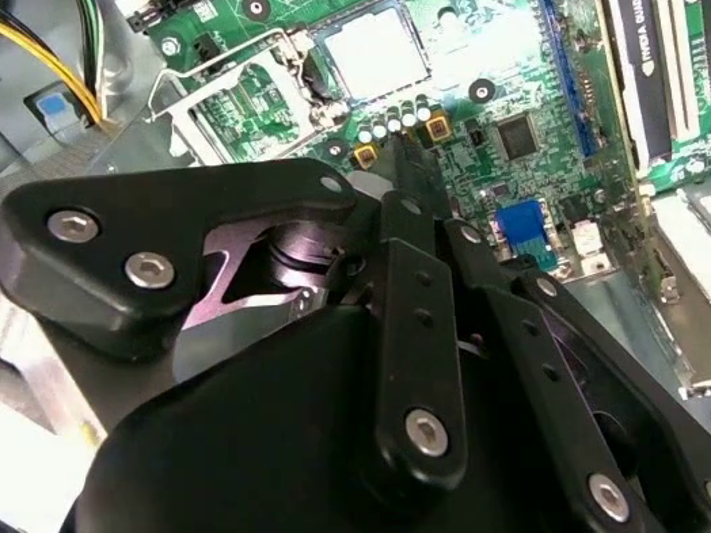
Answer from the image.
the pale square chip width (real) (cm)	3
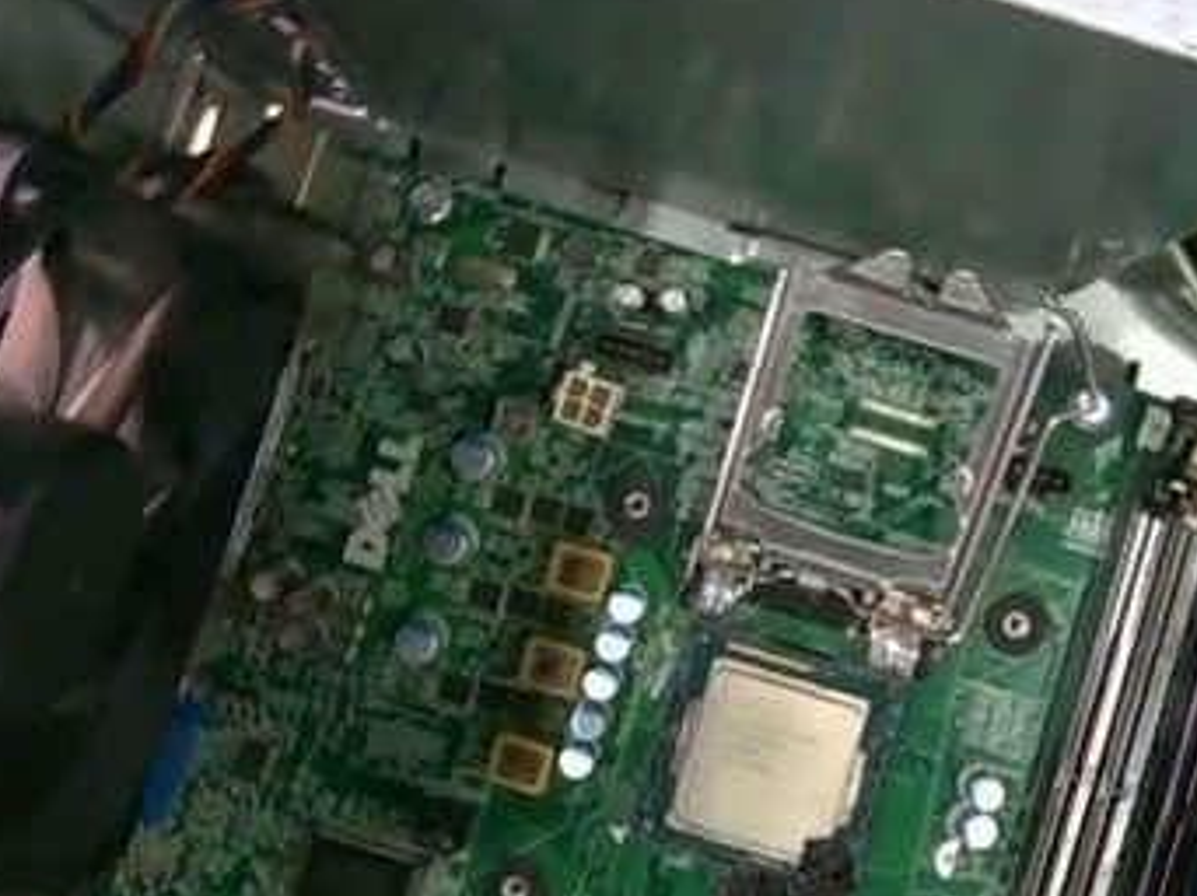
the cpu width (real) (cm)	3
